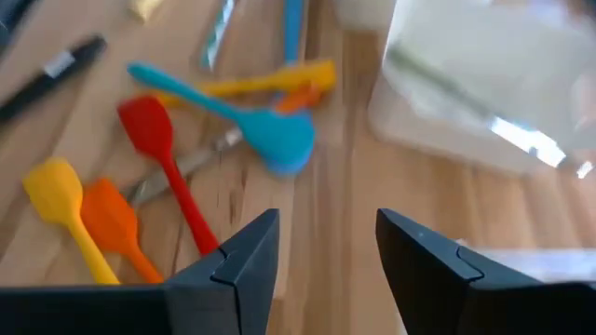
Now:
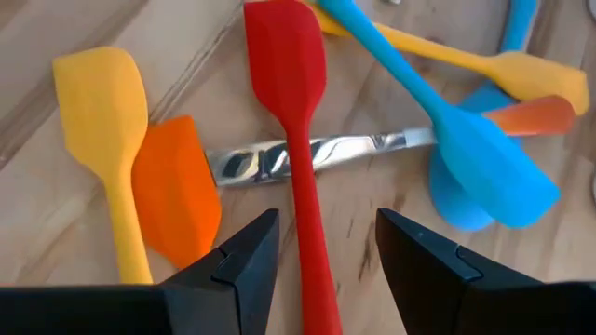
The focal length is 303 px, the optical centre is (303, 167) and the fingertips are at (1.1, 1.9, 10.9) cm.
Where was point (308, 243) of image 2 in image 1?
[193, 221]
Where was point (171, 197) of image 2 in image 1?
[107, 221]
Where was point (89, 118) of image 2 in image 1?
[49, 198]
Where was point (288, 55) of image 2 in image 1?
[146, 124]
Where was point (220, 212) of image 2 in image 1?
[137, 218]
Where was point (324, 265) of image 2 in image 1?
[206, 229]
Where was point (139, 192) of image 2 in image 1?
[88, 225]
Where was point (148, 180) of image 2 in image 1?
[91, 217]
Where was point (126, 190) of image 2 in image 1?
[80, 227]
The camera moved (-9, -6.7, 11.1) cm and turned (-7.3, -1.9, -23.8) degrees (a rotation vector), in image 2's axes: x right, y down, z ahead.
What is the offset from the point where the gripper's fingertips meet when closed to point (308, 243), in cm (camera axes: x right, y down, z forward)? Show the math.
Match in image 1: (193, 221)
Lens distortion: small
Without the rotation = (193, 221) rotated by (7.3, 1.9, 23.8) degrees = (200, 137)
Disparity in x = 200 - 308 = -108 px
Pixels from centre = 200 - 303 = -103 px
Depth = (focal length · move right - pixels from centre · move ahead) / disparity = (303 · (-9) - (-103) · 11.1) / (-108) = (-2727 - (-1143.3)) / (-108) = -1583.7 / (-108) = 14.7 cm
Right of the camera = (x - centre x) · depth / focal length = (308 - 303) · 14.7 / 303 = 0.2 cm
Down from the camera = (y - centre y) · depth / focal length = (243 - 167) · 14.7 / 303 = 3.7 cm
From the fingertips = (right, down, depth) - fingertips = (0.2, 3.7, 14.7) - (1.1, 1.9, 10.9) = (-0.9, 1.8, 3.8) cm
Between the fingers? no
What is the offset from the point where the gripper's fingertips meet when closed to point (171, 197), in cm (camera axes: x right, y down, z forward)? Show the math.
Match in image 1: (107, 221)
Lens distortion: small
Without the rotation = (107, 221) rotated by (7.3, 1.9, 23.8) degrees = (123, 103)
Disparity in y = 103 - 197 = -94 px
Pixels from centre = 103 - 167 = -64 px
Depth = (focal length · move down - pixels from centre · move ahead) / disparity = (303 · (-6.7) - (-64) · 11.1) / (-94) = (-2030.1 - (-710.4)) / (-94) = -1319.7 / (-94) = 14.0 cm
Right of the camera = (x - centre x) · depth / focal length = (171 - 303) · 14.0 / 303 = -6.1 cm
Down from the camera = (y - centre y) · depth / focal length = (197 - 167) · 14.0 / 303 = 1.4 cm
From the fingertips = (right, down, depth) - fingertips = (-6.1, 1.4, 14.0) - (1.1, 1.9, 10.9) = (-7.2, -0.5, 3.1) cm
Between the fingers? no
